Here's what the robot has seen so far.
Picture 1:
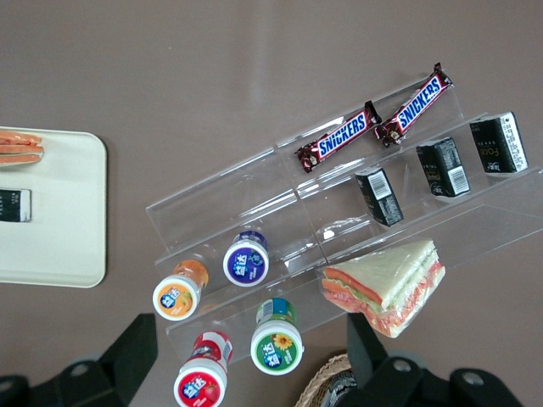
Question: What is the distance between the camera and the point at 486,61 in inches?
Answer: 20.8 in

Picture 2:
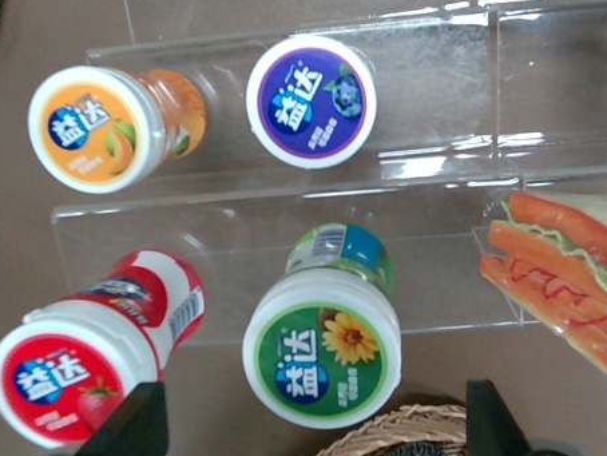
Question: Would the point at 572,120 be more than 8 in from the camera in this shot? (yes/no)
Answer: yes

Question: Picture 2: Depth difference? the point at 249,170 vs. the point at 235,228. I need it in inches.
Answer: 5.2 in

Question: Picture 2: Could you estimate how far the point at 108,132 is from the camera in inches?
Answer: 9.0 in

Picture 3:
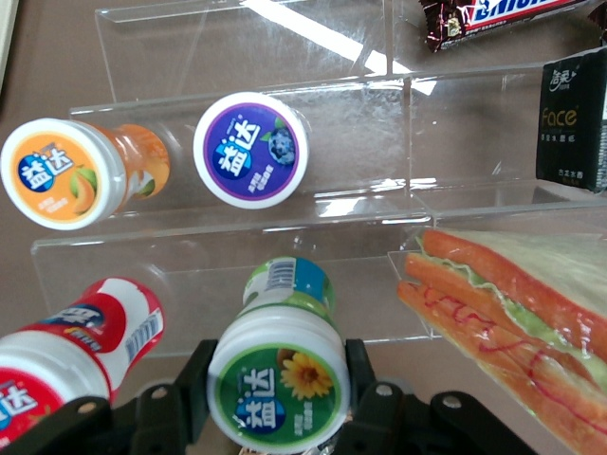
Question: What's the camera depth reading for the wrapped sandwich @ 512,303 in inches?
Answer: 5.6 in

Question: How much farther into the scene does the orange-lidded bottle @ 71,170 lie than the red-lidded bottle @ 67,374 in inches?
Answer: 1.4 in

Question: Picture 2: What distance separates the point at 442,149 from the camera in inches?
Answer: 14.6 in

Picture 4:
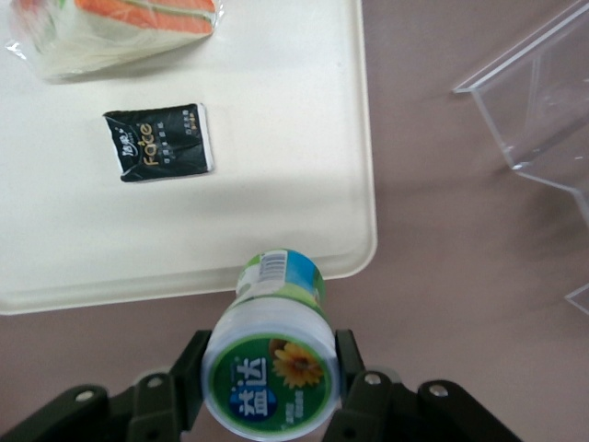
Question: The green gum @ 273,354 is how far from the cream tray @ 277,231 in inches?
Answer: 7.8 in

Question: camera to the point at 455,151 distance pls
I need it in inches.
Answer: 12.1 in

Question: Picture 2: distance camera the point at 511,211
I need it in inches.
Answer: 8.9 in

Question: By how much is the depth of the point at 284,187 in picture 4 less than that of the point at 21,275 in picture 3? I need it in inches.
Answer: 2.7 in

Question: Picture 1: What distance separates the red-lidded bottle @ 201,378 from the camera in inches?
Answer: 13.6 in

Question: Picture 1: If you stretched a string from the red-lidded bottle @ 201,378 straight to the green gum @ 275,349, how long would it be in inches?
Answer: 3.4 in

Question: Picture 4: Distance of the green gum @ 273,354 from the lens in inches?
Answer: 5.1 in

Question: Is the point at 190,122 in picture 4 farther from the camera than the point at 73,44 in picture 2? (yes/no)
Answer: no

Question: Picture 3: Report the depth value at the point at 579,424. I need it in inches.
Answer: 4.8 in

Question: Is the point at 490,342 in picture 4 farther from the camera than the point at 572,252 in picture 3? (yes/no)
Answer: yes

